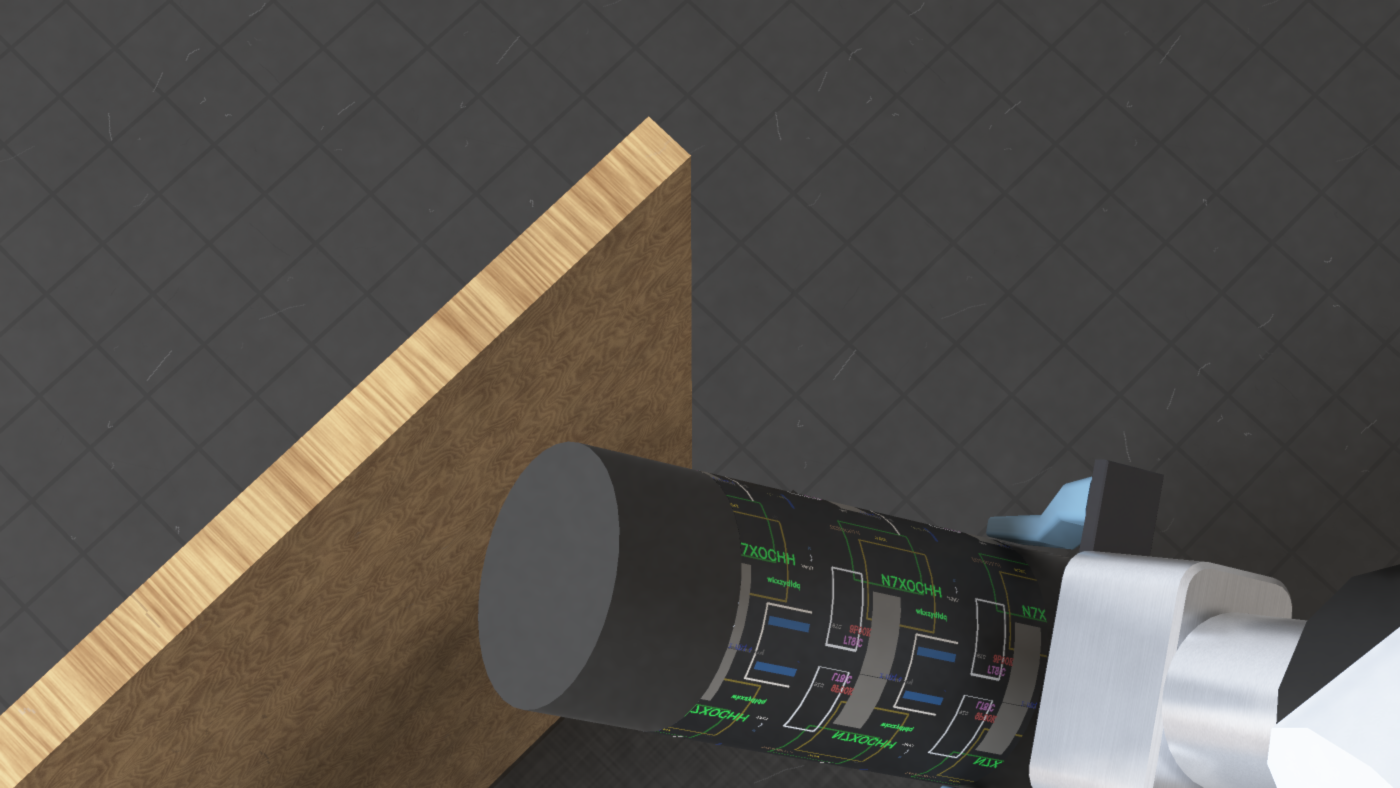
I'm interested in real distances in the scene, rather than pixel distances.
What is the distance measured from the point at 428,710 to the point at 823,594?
1.637ft

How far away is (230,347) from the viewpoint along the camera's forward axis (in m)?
2.181

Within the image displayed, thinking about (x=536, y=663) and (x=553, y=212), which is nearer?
(x=536, y=663)

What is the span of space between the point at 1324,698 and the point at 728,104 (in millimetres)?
1595

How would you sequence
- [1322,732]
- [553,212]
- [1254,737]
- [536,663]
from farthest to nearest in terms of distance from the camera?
[553,212]
[536,663]
[1254,737]
[1322,732]

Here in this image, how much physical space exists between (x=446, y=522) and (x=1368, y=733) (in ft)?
1.621

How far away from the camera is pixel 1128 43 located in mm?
2255

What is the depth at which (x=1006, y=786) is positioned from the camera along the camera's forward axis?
0.884 m

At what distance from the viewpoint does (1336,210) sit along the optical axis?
221.4cm

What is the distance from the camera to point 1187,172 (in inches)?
87.53

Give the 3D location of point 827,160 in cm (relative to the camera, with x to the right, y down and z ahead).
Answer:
(9.7, -17.8, 222.6)

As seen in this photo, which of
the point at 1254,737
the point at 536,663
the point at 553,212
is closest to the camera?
the point at 1254,737

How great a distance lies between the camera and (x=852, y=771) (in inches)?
44.65

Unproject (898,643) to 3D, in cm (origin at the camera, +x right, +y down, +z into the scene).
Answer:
(5.7, 7.1, 83.4)

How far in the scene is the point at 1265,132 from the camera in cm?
223.3

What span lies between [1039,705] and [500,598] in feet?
0.534

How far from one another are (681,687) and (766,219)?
4.668 ft

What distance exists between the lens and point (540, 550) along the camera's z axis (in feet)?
2.697

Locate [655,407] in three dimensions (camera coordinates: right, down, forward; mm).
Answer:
(-18, 6, 1199)

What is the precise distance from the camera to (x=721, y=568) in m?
0.804

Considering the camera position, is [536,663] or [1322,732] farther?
[536,663]

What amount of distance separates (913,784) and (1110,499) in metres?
0.316
